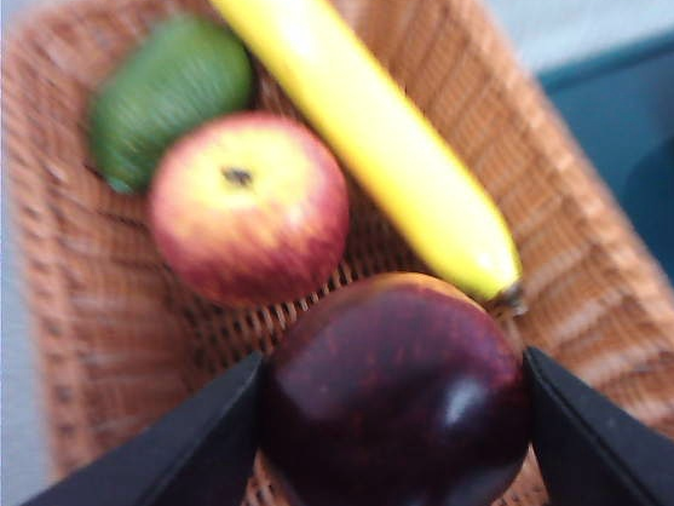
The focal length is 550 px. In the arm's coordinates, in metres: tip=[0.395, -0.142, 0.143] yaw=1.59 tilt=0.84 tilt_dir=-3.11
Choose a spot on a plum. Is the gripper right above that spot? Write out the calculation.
Plum: pixel (396, 397)
Where the gripper would land: (400, 366)
Error right in the picture ≈ -0.001 m
Error up in the picture ≈ -0.010 m
Picture right, in the arm's axes = (cos(yaw), sin(yaw)) = (cos(1.59), sin(1.59)) = (-0.019, 1.000)
Picture up, in the arm's axes = (-sin(yaw), cos(yaw)) = (-1.000, -0.019)
Move = error right * picture right + error up * picture up = -0.001 * (-0.019, 1.000) + (-0.010) * (-1.000, -0.019) = (0.010, -0.001) m
New position = tip + move = (0.395, -0.142) + (0.010, -0.001) = (0.405, -0.143) m
Length of the move = sqrt(0.010^2 + (-0.001)^2) = 0.010 m
Lined up (within 0.02 m)? 0.010 < 0.02, so yes
